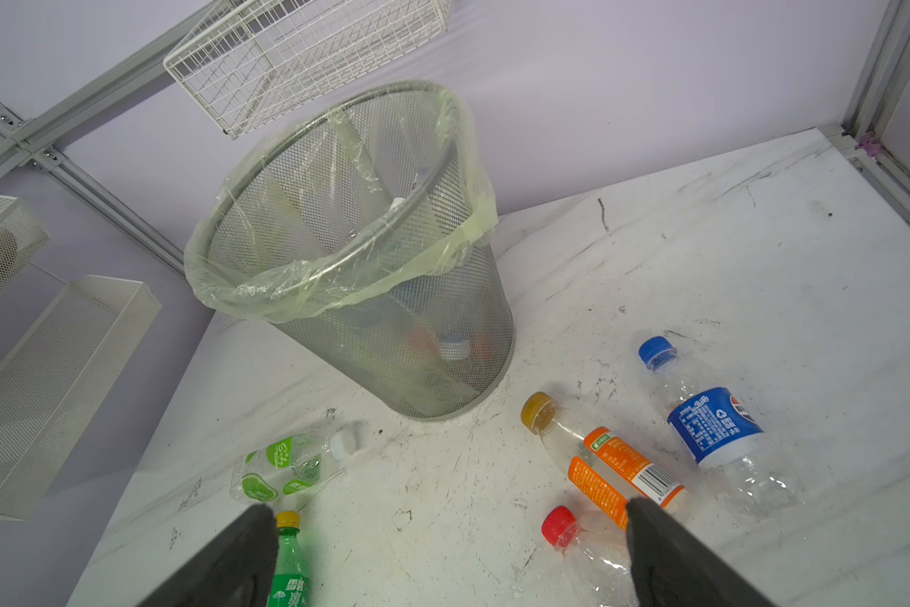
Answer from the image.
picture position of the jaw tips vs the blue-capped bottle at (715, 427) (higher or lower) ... lower
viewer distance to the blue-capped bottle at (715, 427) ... 30.0 cm
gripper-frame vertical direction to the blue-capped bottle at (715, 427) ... down
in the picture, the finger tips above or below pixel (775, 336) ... below
